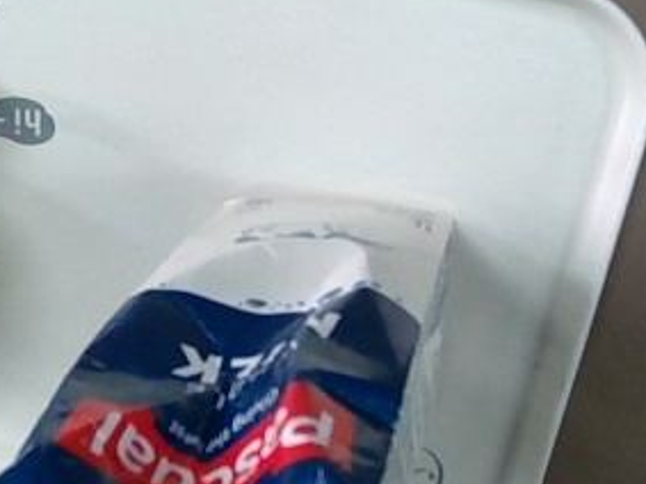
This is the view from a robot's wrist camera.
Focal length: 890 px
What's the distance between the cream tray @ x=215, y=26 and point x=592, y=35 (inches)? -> 4.7
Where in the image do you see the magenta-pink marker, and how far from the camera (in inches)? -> no magenta-pink marker in view
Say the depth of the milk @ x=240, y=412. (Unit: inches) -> 5.3
